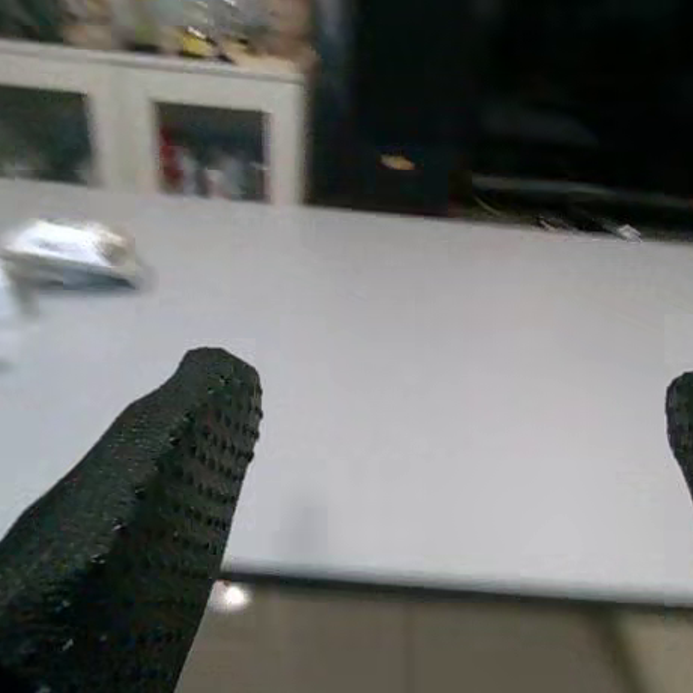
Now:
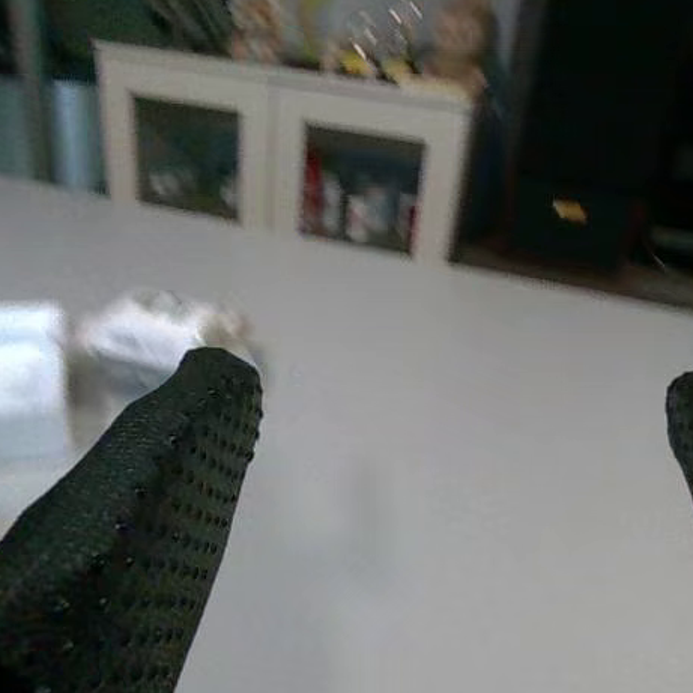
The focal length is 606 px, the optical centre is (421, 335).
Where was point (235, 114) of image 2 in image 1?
[81, 96]
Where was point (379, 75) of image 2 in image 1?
[218, 55]
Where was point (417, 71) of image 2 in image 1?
[252, 50]
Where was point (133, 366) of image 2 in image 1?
[48, 266]
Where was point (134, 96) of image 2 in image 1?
out of view
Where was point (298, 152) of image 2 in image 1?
[149, 128]
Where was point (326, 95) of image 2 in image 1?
[170, 74]
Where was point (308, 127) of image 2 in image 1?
[157, 104]
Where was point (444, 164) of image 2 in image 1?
[286, 130]
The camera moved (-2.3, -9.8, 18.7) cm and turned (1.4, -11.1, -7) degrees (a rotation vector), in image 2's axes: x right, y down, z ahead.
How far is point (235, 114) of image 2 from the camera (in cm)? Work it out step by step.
Same point in image 1: (81, 96)
Lens distortion: small
Without the rotation = (81, 96) rotated by (-1.4, 11.1, 7) degrees = (251, 101)
Shift in x = 251 - 235 = 16 px
Pixels from centre = 251 - 421 = -170 px
Depth = (focal length * move right - pixels from centre * move ahead) / shift = (606 * (-2.3) - (-170) * 18.7) / 16 = (-1393.8 - (-3179)) / 16 = 1785.2 / 16 = 111.6 cm
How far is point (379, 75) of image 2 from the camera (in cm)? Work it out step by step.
Same point in image 1: (218, 55)
Lens distortion: small
Without the rotation = (218, 55) rotated by (-1.4, 11.1, 7) degrees = (376, 69)
Shift in y = 69 - 75 = -6 px, too small to triangulate
Depth: about 124.9 cm
